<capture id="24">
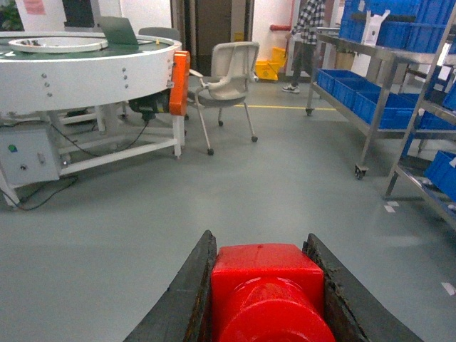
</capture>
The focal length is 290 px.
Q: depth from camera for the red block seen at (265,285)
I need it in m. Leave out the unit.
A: 0.07
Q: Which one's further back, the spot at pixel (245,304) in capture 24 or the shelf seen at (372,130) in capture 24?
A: shelf seen at (372,130) in capture 24
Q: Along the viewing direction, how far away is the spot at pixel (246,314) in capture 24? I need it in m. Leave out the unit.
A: 0.06
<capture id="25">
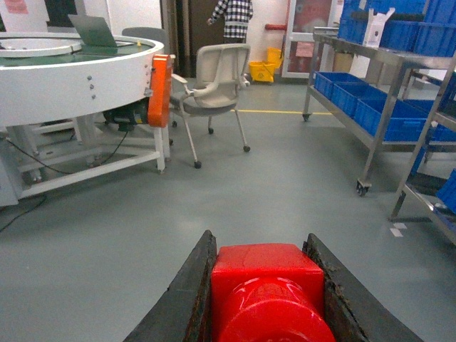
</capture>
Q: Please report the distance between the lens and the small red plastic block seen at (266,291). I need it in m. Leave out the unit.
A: 0.07
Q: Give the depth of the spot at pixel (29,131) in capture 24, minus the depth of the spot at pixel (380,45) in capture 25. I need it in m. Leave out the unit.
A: -0.55
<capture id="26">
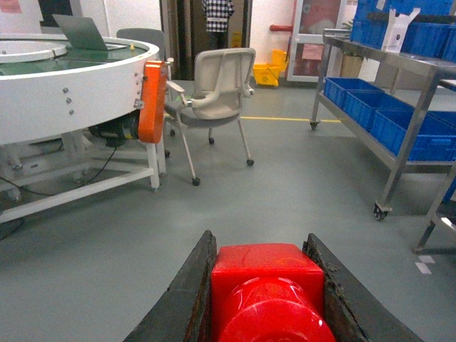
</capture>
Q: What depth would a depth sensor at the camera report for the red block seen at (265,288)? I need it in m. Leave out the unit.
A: 0.07
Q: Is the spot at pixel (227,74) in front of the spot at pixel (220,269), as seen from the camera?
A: no
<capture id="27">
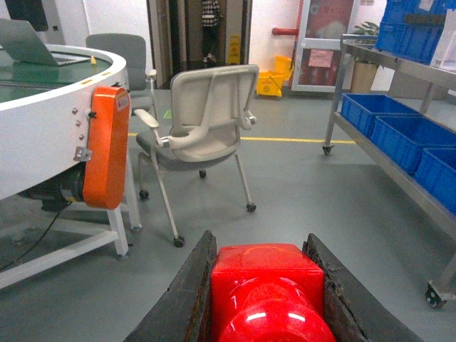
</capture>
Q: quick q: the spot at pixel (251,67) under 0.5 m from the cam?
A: no
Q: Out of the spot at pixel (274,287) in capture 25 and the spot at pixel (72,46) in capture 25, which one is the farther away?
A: spot at pixel (72,46) in capture 25
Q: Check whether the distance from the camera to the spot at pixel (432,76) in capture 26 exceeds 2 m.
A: no
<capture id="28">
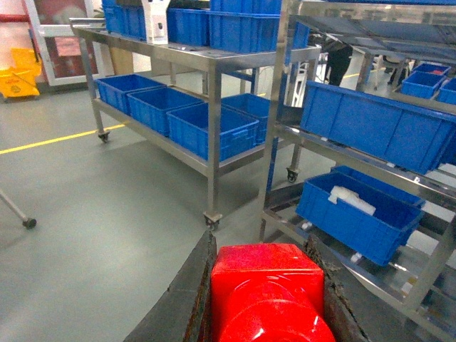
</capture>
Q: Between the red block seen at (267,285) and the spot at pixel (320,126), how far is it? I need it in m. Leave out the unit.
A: 1.02
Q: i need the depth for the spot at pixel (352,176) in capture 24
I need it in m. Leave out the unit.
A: 2.20
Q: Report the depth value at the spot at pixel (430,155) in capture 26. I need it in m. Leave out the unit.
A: 1.56
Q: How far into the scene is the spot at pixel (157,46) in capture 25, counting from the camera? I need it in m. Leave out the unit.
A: 1.96
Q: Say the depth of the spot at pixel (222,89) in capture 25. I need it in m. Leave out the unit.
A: 2.07
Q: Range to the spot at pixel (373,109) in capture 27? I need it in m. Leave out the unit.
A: 2.17
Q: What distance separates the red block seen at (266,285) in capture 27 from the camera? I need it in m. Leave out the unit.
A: 0.07
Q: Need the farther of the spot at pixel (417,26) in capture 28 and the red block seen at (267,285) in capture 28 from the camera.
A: spot at pixel (417,26) in capture 28
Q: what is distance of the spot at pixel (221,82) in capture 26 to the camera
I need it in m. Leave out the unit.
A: 1.74
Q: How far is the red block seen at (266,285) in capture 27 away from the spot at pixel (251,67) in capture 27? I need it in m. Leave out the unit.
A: 1.26
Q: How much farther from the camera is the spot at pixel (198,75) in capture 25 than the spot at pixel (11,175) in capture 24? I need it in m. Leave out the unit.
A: 0.31
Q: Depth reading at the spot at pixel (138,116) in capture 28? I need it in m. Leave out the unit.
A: 1.83
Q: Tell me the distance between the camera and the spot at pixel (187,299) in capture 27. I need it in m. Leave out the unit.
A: 0.07
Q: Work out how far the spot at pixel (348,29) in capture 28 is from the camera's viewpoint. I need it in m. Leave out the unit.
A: 0.93
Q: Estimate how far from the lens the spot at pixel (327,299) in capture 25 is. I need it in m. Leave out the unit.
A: 0.08
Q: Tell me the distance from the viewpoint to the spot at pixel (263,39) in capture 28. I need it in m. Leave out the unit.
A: 1.31
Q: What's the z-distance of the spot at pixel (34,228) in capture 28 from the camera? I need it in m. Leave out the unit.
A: 1.53
